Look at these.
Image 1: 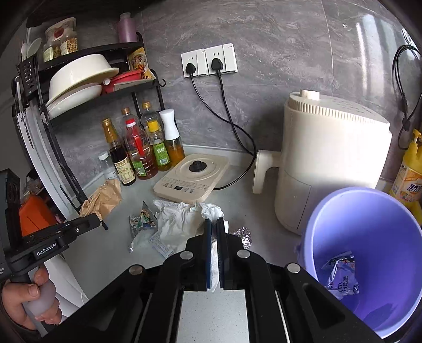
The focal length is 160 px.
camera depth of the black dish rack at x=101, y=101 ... 34.1 centimetres
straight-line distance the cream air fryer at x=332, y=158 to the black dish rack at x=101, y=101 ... 51.7 centimetres
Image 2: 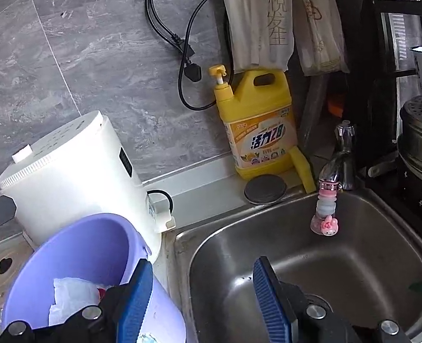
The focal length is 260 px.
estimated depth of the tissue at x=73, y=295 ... 29.8 centimetres
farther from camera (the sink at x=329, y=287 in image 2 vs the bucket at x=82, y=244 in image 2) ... the sink
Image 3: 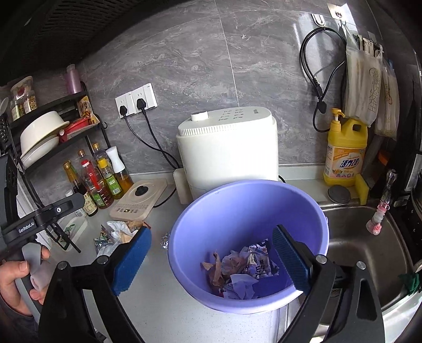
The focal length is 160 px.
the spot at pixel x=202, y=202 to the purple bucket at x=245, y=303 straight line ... 16.5 centimetres
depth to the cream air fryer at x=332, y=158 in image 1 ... 18.3 centimetres
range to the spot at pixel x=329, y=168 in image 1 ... 19.1 centimetres
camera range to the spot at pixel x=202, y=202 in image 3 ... 25.1 centimetres
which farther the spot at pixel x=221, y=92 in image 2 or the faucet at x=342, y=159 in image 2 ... the spot at pixel x=221, y=92 in image 2
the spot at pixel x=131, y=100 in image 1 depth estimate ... 60.1 centimetres
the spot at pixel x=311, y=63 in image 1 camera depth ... 28.6 centimetres
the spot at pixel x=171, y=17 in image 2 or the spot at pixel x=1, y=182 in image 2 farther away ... the spot at pixel x=171, y=17 in image 2
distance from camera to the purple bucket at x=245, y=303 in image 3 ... 10.7 centimetres
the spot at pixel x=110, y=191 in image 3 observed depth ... 60.0 centimetres
